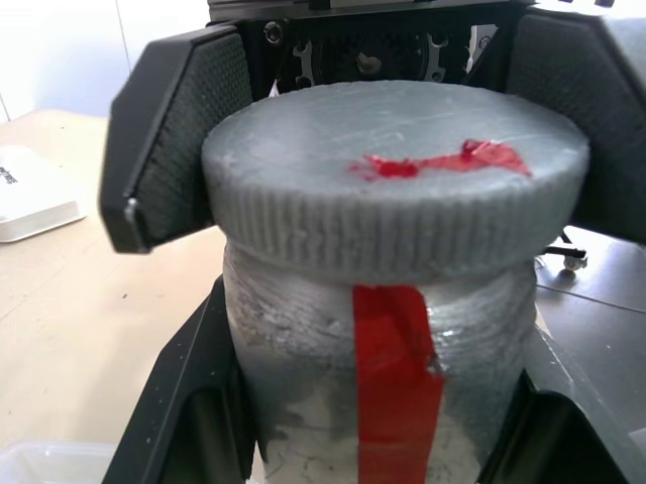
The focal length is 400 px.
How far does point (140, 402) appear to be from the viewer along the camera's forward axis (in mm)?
59

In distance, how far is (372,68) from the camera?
102 mm

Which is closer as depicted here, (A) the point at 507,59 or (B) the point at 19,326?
(A) the point at 507,59

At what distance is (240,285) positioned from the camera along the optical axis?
5.9 centimetres

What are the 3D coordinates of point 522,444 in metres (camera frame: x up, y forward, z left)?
(-0.032, 0.062, -0.032)

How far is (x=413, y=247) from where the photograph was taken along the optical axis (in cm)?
5.2

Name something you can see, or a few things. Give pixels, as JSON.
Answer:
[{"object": "cloudy ribbed jar", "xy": [384, 383]}]

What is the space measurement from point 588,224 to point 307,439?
5.5 centimetres

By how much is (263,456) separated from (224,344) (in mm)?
23

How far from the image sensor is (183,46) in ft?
0.198

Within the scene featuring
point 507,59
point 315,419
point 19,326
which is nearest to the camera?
point 315,419

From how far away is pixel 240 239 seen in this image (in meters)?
0.057

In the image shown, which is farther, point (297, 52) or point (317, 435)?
point (297, 52)

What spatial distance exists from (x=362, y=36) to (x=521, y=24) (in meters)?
0.035

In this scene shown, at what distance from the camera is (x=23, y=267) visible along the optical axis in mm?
329

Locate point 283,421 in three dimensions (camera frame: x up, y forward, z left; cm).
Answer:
(-2.8, 6.2, 0.6)

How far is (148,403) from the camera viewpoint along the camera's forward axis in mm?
58

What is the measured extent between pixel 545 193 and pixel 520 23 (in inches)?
1.92
